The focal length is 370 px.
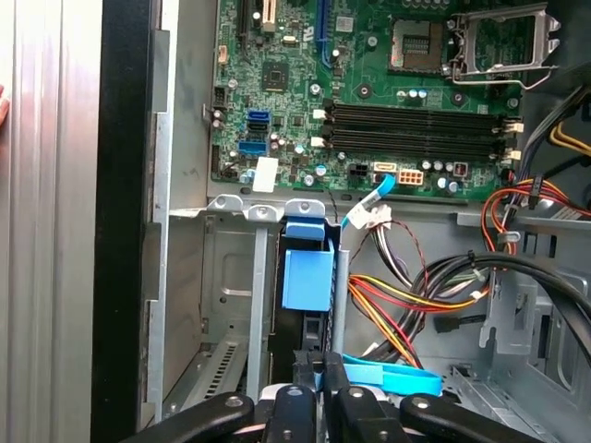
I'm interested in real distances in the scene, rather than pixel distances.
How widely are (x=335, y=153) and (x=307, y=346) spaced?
0.564 ft

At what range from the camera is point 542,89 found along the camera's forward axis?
29.1 cm

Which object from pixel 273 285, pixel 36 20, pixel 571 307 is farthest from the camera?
pixel 36 20

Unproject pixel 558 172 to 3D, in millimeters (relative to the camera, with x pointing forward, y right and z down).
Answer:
(301, 219, -45)

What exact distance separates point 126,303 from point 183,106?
138 mm

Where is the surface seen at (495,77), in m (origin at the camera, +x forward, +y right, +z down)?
(0.282, 0.156, -0.116)

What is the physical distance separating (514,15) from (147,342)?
12.96 inches

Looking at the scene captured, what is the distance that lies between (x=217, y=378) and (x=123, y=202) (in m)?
0.150

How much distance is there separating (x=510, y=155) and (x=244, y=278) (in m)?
0.233

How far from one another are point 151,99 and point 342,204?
0.194 m

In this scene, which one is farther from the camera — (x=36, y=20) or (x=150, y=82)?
(x=36, y=20)

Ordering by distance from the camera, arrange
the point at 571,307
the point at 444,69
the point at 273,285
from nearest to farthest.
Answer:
the point at 273,285 < the point at 571,307 < the point at 444,69

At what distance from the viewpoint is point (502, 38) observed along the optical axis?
0.933ft

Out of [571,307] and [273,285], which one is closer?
[273,285]

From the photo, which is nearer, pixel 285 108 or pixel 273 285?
pixel 273 285

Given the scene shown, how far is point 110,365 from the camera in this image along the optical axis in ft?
0.476

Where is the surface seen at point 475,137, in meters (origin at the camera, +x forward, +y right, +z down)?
(0.287, 0.142, -0.071)

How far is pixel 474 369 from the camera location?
1.040 feet

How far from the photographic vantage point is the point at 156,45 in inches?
5.57

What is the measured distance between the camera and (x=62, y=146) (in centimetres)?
31.5

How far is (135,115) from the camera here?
139 millimetres

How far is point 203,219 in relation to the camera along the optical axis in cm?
30.5

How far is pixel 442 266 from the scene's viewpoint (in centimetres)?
26.8
